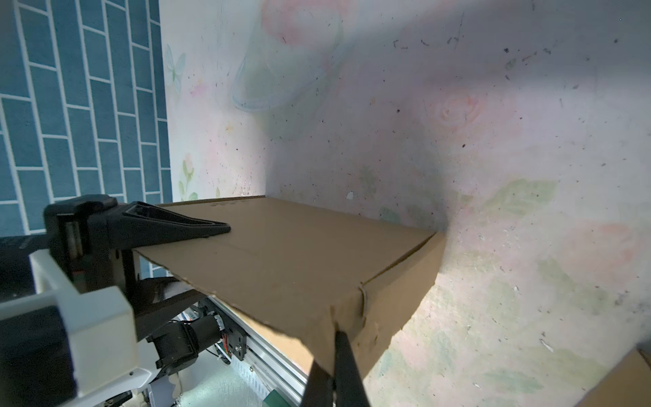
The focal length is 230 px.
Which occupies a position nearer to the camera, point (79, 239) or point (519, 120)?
point (79, 239)

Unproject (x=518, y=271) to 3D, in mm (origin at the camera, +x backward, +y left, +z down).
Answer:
(-204, -166, 48)

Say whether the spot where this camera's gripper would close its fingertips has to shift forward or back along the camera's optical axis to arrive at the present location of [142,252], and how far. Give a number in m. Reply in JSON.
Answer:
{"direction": "forward", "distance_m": 0.058}

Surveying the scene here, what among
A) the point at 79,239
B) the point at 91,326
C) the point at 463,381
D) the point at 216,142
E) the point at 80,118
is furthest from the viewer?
the point at 80,118

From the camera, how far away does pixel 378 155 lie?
267 mm

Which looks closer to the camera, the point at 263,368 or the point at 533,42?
the point at 533,42

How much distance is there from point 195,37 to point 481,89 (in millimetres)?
533

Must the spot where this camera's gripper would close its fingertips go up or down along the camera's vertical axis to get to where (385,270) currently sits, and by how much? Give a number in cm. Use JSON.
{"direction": "up", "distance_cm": 1.8}

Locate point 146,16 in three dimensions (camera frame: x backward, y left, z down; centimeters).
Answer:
(-57.1, 45.8, -45.7)

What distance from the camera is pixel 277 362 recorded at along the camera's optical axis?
44.2 centimetres

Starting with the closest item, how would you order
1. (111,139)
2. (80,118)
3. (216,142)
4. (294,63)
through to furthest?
(294,63) → (216,142) → (80,118) → (111,139)

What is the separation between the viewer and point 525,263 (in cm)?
20.1

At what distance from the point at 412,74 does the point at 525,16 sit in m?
0.088

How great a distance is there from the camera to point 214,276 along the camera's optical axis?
0.396ft

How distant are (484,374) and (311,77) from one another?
0.378m

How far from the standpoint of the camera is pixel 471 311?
0.232m

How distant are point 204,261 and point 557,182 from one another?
266 millimetres

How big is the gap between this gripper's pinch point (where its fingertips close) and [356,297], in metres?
0.023

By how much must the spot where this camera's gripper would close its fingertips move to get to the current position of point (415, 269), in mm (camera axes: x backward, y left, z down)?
(-65, -60, -14)

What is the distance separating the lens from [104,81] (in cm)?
53.2

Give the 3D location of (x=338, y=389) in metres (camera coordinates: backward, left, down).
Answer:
(-0.066, -0.002, 0.047)

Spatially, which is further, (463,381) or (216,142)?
(216,142)

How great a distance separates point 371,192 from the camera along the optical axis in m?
0.278

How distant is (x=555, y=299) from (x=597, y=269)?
1.43 inches

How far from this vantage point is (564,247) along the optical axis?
18.5 centimetres

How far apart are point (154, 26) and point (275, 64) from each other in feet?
1.644

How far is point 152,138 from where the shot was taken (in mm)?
627
